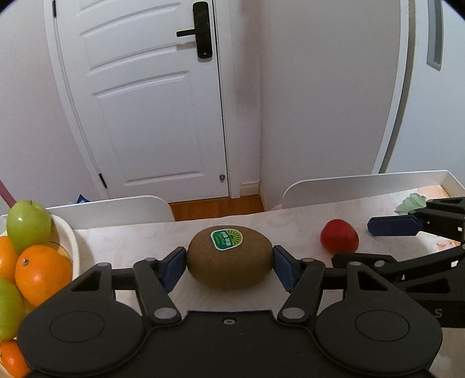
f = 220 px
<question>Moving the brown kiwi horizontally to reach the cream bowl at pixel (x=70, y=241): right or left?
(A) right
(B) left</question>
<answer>(B)</answer>
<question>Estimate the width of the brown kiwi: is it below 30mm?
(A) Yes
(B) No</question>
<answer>(B)</answer>
